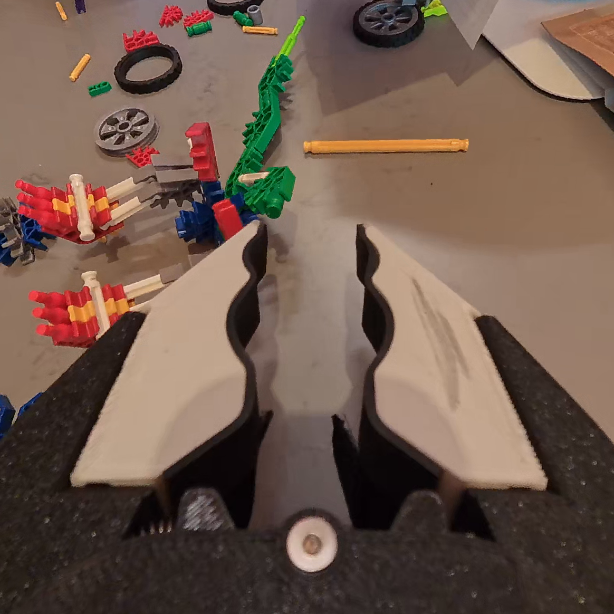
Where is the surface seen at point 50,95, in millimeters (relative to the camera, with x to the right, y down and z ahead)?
(-175, -146, 282)

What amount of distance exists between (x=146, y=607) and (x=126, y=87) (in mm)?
299

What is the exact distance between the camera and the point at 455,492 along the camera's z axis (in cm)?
6.5

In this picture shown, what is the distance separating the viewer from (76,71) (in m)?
0.29

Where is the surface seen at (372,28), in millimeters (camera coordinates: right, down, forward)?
(43, -181, 258)

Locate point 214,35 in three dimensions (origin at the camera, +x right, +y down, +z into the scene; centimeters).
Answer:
(-6.5, -19.5, 28.9)

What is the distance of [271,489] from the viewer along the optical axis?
0.16 meters

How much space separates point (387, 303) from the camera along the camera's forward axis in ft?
0.32

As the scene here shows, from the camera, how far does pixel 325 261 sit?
7.84 inches

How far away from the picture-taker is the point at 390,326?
0.305 ft

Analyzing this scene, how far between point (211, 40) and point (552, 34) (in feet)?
0.72

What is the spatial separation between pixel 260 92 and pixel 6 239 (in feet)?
0.51

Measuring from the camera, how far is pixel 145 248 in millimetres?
217

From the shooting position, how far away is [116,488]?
6.4 cm

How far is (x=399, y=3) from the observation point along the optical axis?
26.6 cm
